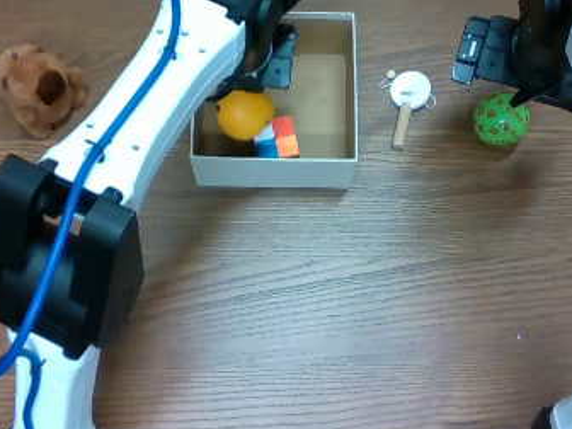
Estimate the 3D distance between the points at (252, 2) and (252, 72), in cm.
16.9
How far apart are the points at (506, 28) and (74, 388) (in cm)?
51.4
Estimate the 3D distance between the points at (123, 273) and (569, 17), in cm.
36.8
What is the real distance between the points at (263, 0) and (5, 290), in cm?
27.6
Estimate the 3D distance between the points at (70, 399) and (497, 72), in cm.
48.5
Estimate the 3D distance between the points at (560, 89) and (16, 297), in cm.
52.5
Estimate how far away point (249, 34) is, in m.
0.592
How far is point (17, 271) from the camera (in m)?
0.501
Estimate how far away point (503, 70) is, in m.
0.752
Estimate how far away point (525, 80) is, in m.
0.737
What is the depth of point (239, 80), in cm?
76.0
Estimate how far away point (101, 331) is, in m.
0.508
